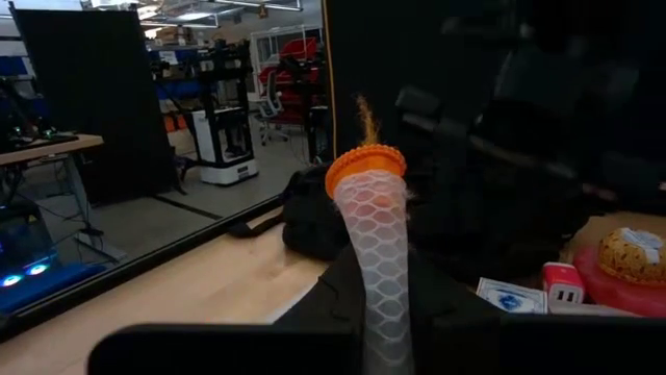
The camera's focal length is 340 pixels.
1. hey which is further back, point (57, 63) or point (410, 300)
point (57, 63)
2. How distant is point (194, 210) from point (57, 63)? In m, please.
Best guess: 1.59 m.
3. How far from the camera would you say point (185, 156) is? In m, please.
Maybe 3.59 m.
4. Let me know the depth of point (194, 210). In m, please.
I'd say 2.88 m.
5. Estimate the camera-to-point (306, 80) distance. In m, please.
Point (306, 80) sits about 3.19 m away.
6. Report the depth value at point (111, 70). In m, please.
2.91 m.
